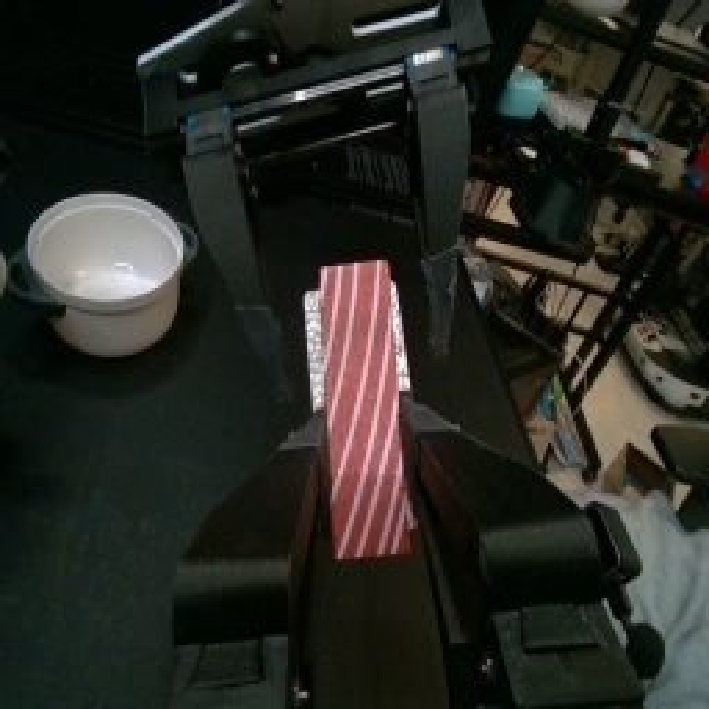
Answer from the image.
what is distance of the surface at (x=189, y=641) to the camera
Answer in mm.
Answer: 69 mm
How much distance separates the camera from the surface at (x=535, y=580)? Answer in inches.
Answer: 2.8 in
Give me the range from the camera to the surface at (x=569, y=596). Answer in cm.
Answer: 7.2 cm
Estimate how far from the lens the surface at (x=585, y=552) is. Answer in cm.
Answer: 7.2 cm
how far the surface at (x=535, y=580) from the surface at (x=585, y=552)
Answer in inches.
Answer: 0.4 in
